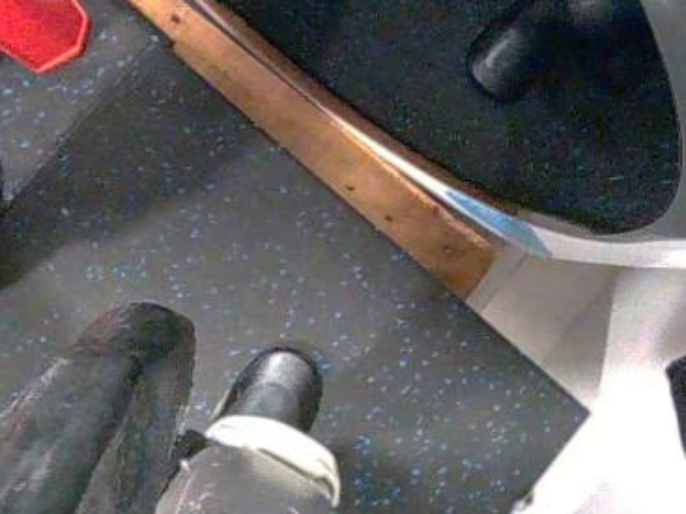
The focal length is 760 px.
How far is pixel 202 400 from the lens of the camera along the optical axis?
2.026 feet

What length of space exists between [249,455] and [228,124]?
0.413 metres

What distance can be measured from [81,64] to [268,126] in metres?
0.164

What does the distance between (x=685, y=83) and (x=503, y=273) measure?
0.489m

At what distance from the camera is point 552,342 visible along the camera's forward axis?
0.696m

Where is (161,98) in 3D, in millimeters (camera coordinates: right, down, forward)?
(-150, -131, 608)

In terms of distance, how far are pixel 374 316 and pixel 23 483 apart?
56.2 centimetres

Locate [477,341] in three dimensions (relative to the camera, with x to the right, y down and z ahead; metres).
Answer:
(0.108, 0.068, 0.625)

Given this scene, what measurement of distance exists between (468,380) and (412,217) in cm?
14.6

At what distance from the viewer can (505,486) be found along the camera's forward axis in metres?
0.622

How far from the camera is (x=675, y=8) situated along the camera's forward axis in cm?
18.3

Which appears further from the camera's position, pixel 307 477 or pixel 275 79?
pixel 275 79

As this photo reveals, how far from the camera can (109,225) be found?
0.610 m

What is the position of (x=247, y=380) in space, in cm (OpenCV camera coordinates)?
(-7.5, 9.6, 59.8)

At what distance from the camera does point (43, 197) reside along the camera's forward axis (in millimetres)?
606

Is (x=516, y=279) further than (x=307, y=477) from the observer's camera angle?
Yes

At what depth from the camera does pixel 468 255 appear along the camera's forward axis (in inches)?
26.34

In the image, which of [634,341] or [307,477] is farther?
[634,341]

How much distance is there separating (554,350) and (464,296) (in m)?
0.106

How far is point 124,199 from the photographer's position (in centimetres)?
61.0

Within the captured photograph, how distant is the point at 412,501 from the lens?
0.622m
